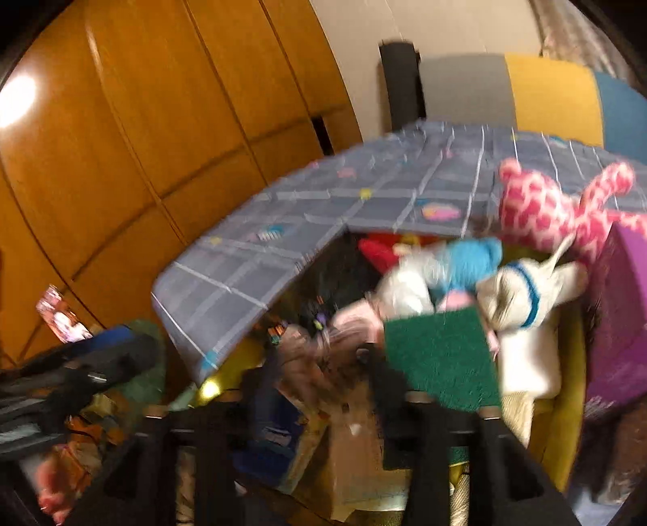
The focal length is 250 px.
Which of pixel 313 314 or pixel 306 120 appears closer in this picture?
pixel 313 314

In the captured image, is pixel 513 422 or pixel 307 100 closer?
pixel 513 422

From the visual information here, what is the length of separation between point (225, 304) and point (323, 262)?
0.179 metres

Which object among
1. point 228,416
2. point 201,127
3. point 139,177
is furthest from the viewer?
point 201,127

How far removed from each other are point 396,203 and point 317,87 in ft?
3.203

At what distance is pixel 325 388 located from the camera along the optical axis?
0.161 meters

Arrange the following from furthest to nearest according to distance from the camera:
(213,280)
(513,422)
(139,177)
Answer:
(139,177)
(213,280)
(513,422)

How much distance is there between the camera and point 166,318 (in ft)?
1.362

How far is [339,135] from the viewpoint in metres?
1.131

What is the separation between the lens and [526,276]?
126 millimetres

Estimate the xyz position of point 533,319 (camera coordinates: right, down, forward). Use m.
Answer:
(0.146, 0.025, 0.123)

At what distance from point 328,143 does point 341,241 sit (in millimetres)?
1002

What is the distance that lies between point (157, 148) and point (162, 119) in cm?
9.9

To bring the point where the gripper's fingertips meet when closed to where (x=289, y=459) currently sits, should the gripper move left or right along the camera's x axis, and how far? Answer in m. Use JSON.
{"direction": "left", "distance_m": 0.023}

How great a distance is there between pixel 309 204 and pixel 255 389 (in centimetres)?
50.3

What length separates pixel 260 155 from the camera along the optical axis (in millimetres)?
848

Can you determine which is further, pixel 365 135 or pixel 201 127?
pixel 365 135

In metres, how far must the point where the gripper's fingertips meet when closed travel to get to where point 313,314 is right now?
0.107

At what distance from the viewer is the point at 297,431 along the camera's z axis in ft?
0.494

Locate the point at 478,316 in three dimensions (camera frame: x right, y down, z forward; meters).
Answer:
(0.101, 0.021, 0.136)

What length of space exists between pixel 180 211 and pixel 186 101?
38.5 centimetres

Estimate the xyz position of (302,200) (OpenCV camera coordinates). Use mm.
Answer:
(-44, -199, 576)

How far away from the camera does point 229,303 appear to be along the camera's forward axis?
1.170 feet

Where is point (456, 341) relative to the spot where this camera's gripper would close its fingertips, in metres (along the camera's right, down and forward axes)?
(0.081, -0.001, 0.002)

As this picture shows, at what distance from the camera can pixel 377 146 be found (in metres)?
0.723

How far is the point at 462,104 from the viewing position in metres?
0.639

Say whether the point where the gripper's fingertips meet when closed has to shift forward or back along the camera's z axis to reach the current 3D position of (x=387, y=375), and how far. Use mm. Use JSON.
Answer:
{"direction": "back", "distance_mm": 35}
